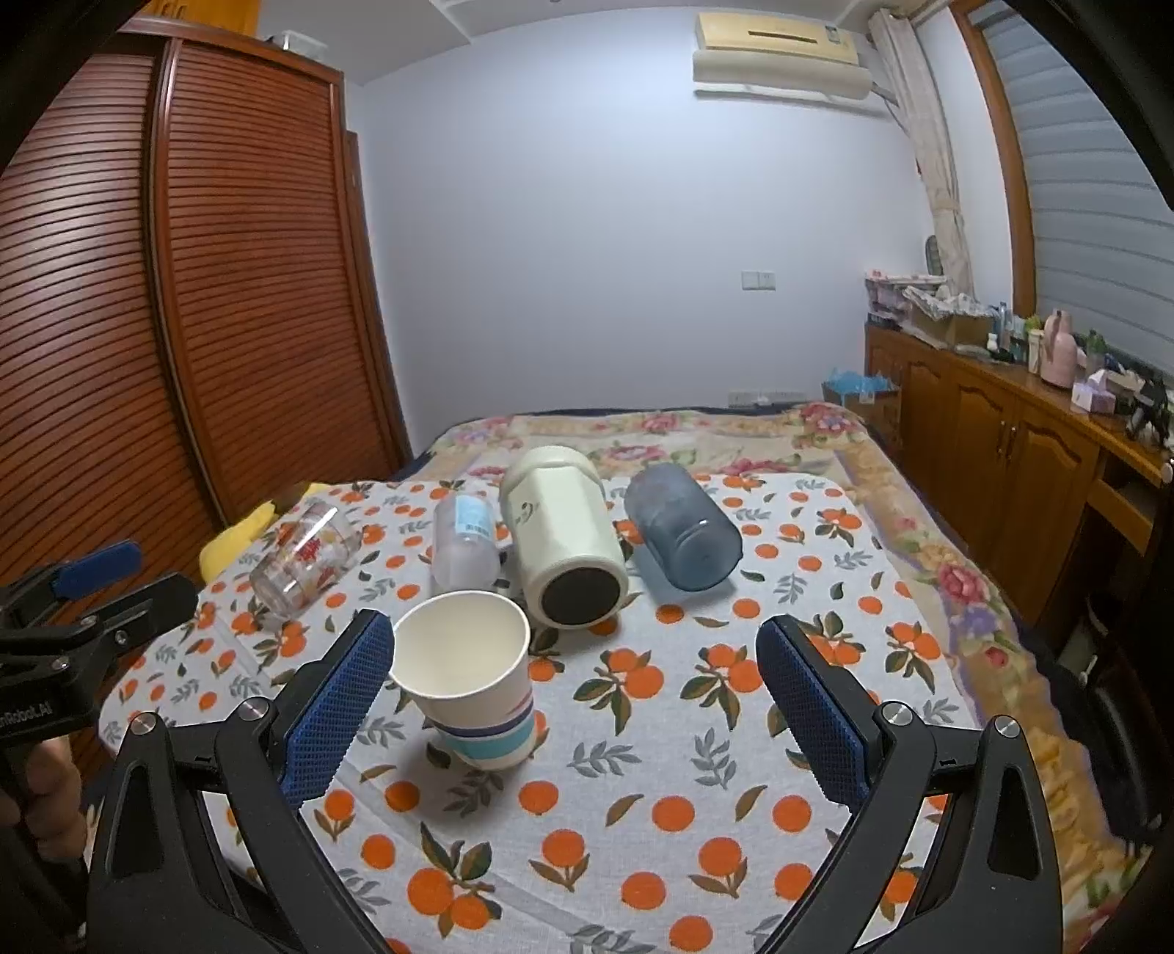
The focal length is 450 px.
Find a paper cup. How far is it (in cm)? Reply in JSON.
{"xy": [462, 643], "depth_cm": 22.7}
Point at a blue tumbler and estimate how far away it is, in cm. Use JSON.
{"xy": [687, 531], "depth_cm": 30.7}
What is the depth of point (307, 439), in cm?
103.5
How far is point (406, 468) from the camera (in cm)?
128.0
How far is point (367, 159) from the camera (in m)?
1.77
